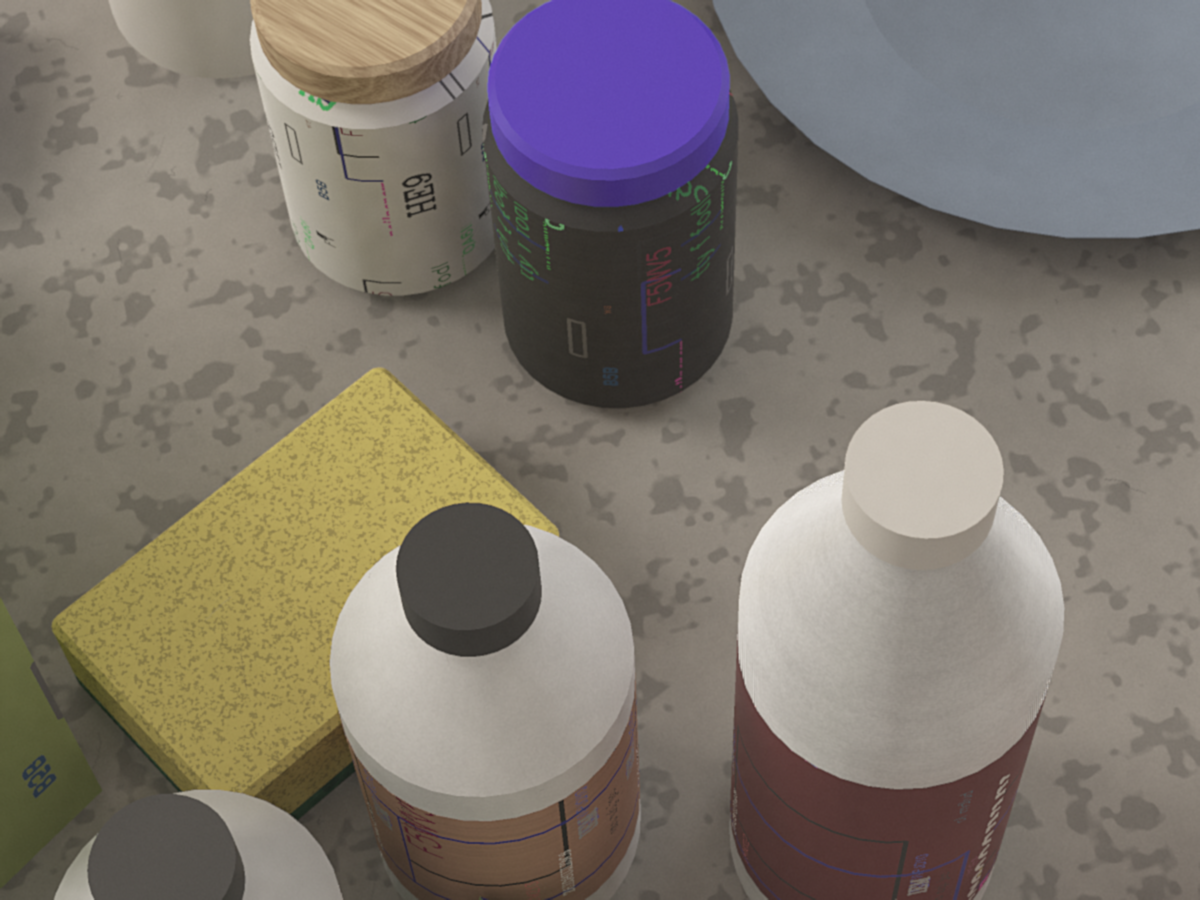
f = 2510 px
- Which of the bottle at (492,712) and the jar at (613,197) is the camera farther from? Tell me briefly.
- My answer is the jar.
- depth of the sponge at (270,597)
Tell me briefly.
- It's about 641 millimeters away.
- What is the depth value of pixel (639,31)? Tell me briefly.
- It's 631 millimeters away.
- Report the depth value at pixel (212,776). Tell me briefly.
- About 617 millimeters.
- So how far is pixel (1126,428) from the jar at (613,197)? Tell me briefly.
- Approximately 174 millimeters.
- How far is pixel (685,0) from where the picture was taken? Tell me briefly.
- Around 779 millimeters.
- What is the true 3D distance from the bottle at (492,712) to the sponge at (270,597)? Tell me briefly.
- My estimate is 124 millimeters.
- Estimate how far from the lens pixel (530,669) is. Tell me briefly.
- 534 millimeters, roughly.
